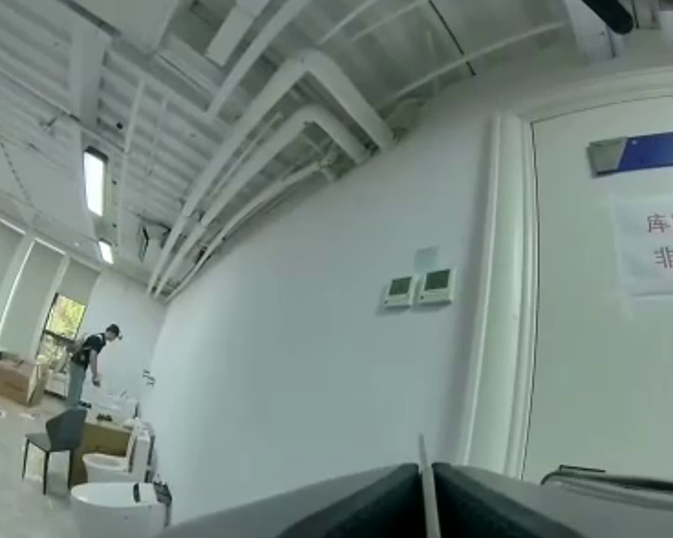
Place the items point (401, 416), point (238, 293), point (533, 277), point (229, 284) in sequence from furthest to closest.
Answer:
point (229, 284) → point (238, 293) → point (401, 416) → point (533, 277)

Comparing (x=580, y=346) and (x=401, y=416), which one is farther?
(x=401, y=416)

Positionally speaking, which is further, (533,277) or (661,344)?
(533,277)

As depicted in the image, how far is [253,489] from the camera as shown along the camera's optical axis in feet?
2.62

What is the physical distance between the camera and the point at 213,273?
2951 millimetres

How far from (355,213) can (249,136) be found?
0.87 metres

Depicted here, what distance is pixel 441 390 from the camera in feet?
1.55

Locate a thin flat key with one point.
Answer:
(428, 518)

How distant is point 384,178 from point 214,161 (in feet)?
3.69

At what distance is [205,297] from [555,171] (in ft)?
9.40

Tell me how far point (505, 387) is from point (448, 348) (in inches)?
5.99

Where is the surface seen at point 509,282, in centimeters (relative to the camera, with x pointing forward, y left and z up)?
(46.5, -32.7, -1.5)

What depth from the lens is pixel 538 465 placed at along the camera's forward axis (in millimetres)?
272

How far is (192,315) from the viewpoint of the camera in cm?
289.0

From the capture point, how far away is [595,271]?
0.35m

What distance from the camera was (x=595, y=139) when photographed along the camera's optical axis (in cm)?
47.8

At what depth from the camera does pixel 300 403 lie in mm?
807

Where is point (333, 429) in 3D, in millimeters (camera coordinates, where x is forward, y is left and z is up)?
(648, 25, -407)
